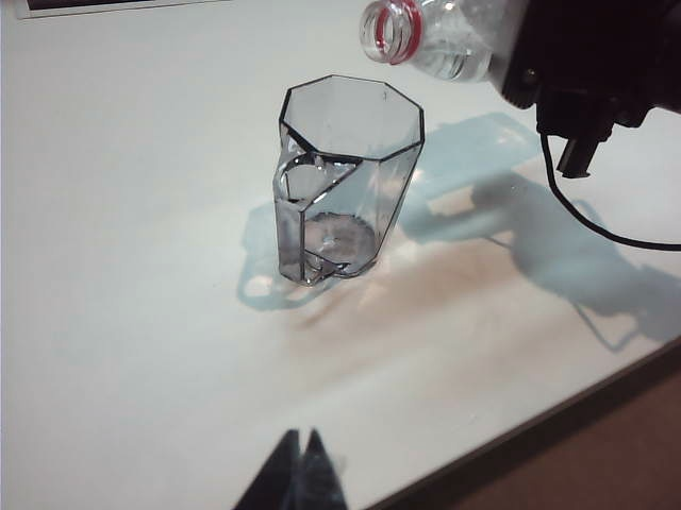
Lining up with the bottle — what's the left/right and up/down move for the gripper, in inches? 2.4 inches right, 2.1 inches up
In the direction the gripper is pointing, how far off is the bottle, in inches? about 9.6 inches
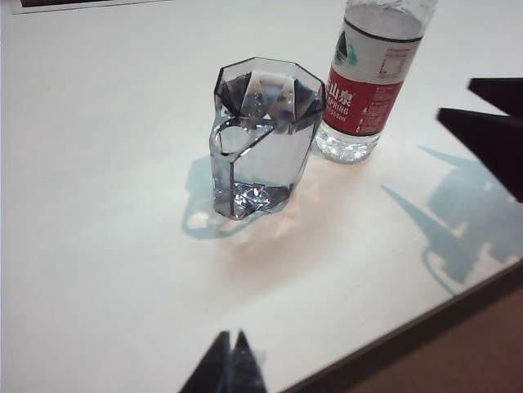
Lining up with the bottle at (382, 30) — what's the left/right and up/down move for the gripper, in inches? 3.6 inches right, 2.1 inches up
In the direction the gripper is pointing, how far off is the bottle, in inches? about 9.4 inches
